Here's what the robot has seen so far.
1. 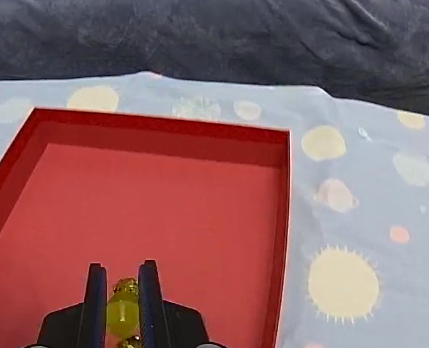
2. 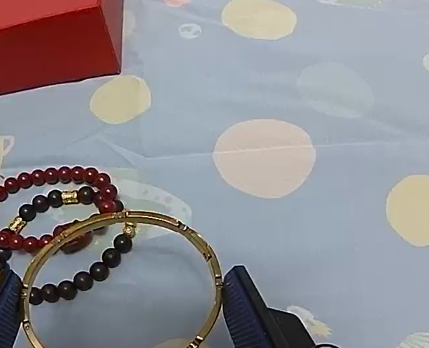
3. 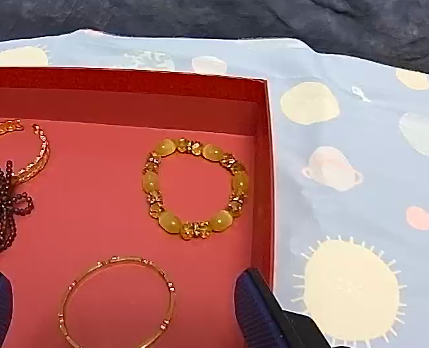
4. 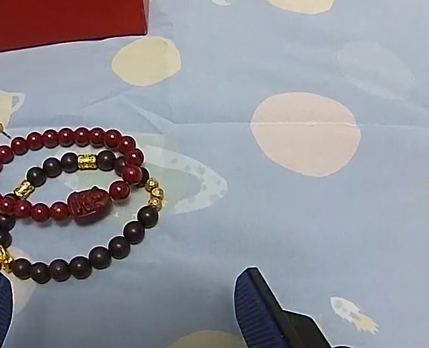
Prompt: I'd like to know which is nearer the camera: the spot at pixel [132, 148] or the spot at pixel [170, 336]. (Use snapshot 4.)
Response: The spot at pixel [170, 336].

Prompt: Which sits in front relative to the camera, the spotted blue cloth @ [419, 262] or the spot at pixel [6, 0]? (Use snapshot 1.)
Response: The spotted blue cloth @ [419, 262].

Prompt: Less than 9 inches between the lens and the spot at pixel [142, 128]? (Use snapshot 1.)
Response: Nope.

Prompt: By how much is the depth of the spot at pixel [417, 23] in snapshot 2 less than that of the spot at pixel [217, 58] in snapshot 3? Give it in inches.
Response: 3.7 inches.

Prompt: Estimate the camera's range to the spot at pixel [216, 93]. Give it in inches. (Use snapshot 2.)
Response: About 8.6 inches.

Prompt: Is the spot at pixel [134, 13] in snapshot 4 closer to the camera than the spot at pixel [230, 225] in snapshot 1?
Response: Yep.

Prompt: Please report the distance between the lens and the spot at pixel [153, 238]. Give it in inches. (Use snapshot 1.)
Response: About 12.9 inches.

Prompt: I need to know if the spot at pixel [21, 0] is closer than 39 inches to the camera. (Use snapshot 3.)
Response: Yep.

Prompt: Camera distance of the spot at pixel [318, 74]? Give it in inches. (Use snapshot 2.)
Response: About 8.8 inches.

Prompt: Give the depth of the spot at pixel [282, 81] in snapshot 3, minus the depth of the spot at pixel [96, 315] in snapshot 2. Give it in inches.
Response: 6.3 inches.

